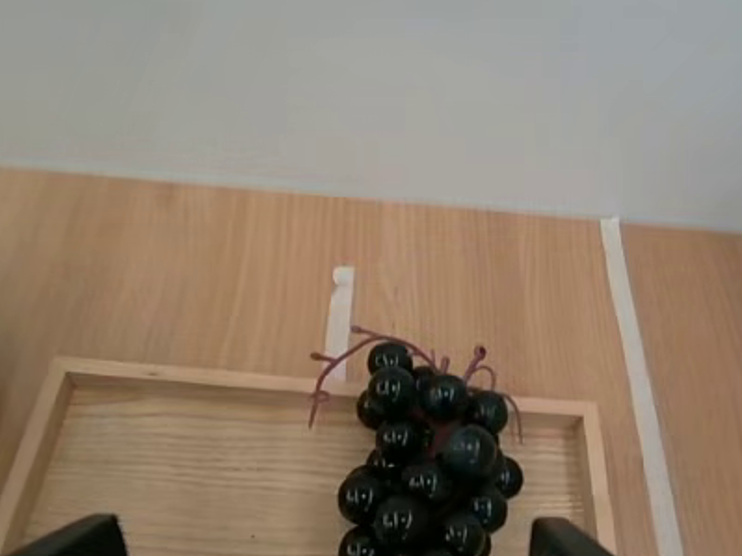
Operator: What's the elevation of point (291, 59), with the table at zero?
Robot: about 0.094 m
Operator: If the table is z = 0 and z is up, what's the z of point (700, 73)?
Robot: about 0.110 m
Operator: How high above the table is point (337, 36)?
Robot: about 0.110 m
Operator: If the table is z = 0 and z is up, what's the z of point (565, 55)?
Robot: about 0.112 m
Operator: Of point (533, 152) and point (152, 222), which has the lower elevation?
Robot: point (152, 222)
